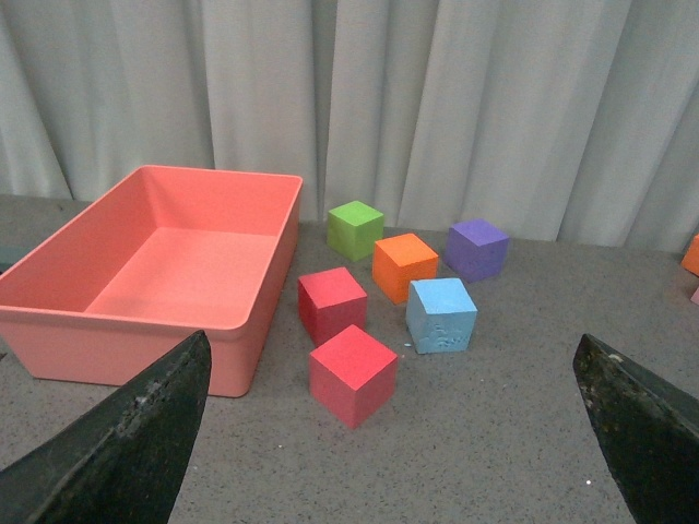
Query: For the next grasp on the blue block at pixel [440, 313], shift left or shift right?
(A) left (B) right
Result: B
Query: Is the blue block at pixel [440, 313] beyond where the jaws end up after a 39 centimetres advance along their pointing direction?
(A) Yes (B) No
Result: B
